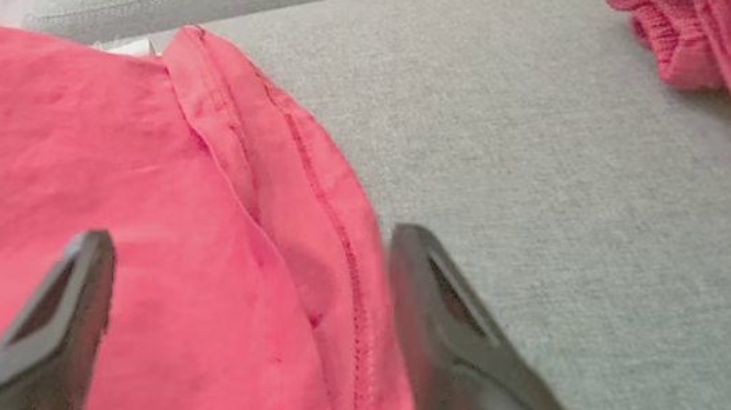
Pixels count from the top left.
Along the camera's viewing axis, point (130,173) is 8.8 inches out.
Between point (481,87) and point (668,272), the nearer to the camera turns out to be point (668,272).
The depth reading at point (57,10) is 23.9 inches.
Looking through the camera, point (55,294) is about 3.5 inches away.
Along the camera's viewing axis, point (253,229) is 7.9 inches out.
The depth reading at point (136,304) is 7.2 inches.
